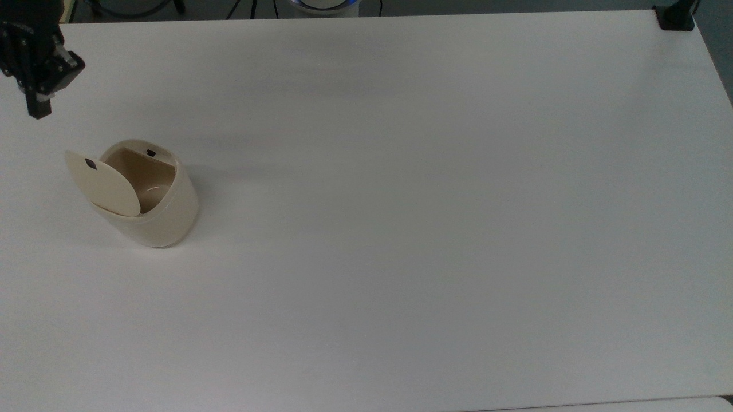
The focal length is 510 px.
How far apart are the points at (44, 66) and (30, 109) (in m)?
0.061
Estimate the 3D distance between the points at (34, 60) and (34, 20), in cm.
5.6
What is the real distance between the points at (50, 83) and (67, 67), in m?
0.037
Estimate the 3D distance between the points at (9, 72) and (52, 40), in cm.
8.4
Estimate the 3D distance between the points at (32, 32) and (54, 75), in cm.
4.6
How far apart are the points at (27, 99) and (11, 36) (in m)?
0.075
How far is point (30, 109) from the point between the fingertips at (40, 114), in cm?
1.5
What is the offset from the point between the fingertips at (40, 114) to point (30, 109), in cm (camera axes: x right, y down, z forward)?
-0.2, -0.3, -1.5
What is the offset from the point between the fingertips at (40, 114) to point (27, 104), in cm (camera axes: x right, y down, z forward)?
-0.4, -0.8, -1.8
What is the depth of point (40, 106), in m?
0.597
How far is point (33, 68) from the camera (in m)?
0.558
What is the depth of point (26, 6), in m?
0.502
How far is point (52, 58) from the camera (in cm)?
55.8
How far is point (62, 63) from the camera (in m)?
0.549
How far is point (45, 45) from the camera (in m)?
0.535
